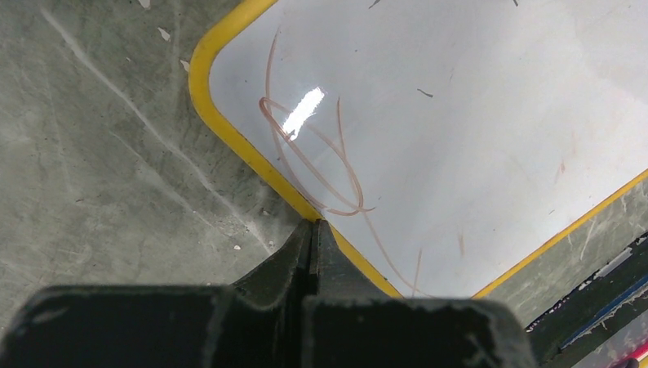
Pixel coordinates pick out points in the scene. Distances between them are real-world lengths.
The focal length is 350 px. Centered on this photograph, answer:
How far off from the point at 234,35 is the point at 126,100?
0.039 meters

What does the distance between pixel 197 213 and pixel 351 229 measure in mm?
67

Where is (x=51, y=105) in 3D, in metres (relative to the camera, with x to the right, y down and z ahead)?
(-0.081, -0.023, 0.105)

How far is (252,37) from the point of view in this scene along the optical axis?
4.32 inches

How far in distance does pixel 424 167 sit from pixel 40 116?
0.139 metres

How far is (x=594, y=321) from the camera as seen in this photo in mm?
298

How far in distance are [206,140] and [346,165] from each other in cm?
5.4

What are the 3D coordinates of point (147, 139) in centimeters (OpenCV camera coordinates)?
(-5.9, -1.5, 11.7)

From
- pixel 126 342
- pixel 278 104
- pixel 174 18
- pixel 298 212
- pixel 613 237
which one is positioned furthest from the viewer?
pixel 613 237

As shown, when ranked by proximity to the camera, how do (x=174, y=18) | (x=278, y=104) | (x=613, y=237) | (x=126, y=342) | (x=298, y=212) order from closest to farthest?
(x=126, y=342) < (x=174, y=18) < (x=278, y=104) < (x=298, y=212) < (x=613, y=237)

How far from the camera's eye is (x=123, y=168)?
0.393 ft

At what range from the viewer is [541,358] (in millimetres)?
304

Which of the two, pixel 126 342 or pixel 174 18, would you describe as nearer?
pixel 126 342

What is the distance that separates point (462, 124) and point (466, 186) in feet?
0.113

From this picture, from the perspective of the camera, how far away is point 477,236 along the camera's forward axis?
0.627 ft

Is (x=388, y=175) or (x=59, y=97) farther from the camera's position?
(x=388, y=175)

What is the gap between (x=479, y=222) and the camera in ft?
0.609

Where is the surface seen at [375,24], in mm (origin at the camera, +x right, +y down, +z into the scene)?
(18, -54, 118)

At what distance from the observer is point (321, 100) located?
0.414 feet

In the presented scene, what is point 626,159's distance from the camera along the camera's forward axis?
19.6cm

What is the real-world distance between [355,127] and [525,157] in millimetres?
95

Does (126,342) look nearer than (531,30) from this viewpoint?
Yes

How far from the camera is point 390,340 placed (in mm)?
31
